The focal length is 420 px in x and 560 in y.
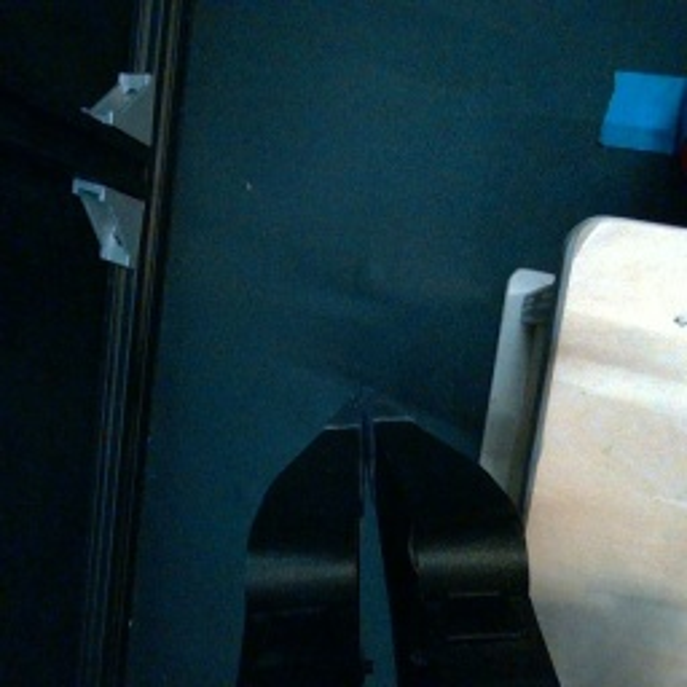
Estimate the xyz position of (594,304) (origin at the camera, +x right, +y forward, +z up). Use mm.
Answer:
(57, 95, 8)

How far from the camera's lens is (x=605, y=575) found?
96 millimetres

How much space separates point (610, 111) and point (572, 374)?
13.9 centimetres

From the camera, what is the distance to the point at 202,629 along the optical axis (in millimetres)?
240

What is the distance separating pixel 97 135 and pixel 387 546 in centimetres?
18.4

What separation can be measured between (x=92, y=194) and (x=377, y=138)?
0.138 metres

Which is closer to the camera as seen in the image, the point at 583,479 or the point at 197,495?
the point at 583,479

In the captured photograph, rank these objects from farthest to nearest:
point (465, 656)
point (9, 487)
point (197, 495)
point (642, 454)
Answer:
1. point (197, 495)
2. point (9, 487)
3. point (642, 454)
4. point (465, 656)

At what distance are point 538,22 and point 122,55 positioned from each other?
0.211 metres

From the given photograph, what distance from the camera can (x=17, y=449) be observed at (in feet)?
0.621

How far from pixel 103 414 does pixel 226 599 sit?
103mm

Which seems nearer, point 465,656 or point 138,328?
point 465,656

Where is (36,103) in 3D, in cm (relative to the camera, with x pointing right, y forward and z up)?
(-11.8, 15.8, 7.0)

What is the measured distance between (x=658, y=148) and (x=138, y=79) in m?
0.254

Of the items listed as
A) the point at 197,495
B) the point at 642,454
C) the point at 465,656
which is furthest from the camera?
the point at 197,495

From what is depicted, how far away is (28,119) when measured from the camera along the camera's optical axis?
15.9 cm

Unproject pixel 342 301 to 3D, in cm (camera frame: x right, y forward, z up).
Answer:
(-0.2, 21.6, 1.8)

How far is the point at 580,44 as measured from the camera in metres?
0.189

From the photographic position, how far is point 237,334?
23.0cm

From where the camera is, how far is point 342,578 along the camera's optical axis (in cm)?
7.0

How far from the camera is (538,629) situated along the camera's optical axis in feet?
0.224

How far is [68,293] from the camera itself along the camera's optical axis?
0.661ft

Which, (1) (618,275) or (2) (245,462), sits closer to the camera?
(1) (618,275)
